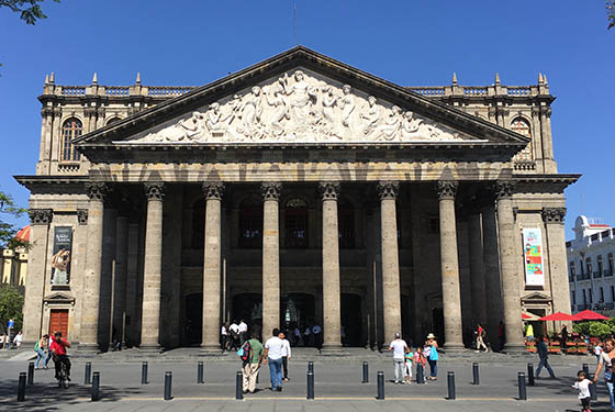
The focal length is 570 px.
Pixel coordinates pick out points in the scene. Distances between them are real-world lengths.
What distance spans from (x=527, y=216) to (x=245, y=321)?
21120mm

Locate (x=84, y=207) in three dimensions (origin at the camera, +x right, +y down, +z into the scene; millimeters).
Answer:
(-15497, 71, 39219)

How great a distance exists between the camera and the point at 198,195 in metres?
39.4

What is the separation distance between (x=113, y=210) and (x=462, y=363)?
73.2 ft

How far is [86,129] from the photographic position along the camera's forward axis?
40.5 m

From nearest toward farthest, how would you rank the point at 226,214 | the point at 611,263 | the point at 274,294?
the point at 274,294 < the point at 226,214 < the point at 611,263

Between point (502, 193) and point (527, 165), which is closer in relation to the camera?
point (502, 193)

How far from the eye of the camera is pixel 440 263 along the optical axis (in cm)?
3573

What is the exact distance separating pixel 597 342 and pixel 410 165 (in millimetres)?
16213

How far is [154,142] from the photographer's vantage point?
3324 centimetres

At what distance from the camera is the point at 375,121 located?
3386cm

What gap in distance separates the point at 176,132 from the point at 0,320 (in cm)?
3726

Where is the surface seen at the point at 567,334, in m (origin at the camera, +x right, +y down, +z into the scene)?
(16.19, 8.00, 35.27)

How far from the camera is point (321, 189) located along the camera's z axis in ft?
109

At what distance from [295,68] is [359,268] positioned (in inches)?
552

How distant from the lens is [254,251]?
3898 cm

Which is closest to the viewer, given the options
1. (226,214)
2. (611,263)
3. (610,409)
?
(610,409)

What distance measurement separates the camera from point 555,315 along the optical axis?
3580cm

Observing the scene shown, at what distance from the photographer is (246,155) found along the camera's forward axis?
33429mm

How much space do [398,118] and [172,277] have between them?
59.5ft

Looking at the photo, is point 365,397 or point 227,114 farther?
point 227,114

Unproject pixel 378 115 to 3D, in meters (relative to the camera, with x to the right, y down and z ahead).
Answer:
(4.26, -5.42, 33.98)

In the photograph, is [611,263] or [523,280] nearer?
[523,280]
